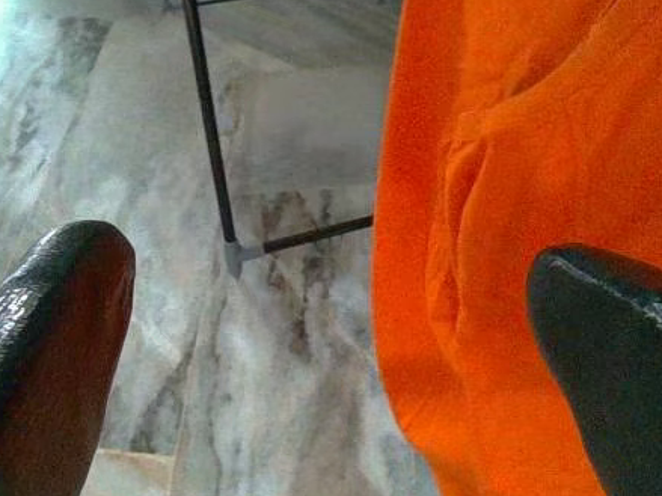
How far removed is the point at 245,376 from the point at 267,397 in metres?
0.041

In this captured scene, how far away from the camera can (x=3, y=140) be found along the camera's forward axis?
0.987m

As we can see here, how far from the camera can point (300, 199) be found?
968 millimetres

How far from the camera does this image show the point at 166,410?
77.4 cm

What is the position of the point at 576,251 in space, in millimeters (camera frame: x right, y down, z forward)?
(37, 0, 96)

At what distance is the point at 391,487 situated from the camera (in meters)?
0.753

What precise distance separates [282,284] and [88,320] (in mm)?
809

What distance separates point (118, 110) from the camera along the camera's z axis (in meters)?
1.042

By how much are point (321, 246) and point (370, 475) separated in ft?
1.074

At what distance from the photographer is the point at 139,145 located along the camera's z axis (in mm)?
1005

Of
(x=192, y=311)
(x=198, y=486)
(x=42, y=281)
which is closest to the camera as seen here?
(x=42, y=281)

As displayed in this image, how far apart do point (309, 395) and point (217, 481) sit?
153 mm

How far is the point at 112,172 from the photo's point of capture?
3.179 ft

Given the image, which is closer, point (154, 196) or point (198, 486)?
point (198, 486)

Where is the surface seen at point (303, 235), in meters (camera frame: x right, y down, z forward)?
(-0.040, -0.017, 0.908)

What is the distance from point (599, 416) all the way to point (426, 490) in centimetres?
72.6

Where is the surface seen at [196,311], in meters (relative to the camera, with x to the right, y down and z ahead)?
(-0.185, 0.088, 0.850)

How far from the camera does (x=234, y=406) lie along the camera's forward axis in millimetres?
785

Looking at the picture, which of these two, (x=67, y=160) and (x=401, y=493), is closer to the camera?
(x=401, y=493)

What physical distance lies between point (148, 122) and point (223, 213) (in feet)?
1.057

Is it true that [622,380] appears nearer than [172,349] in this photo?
Yes

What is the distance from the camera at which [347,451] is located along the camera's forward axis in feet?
2.529

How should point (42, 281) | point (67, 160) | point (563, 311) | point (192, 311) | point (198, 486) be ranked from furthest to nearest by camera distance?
point (67, 160) → point (192, 311) → point (198, 486) → point (563, 311) → point (42, 281)
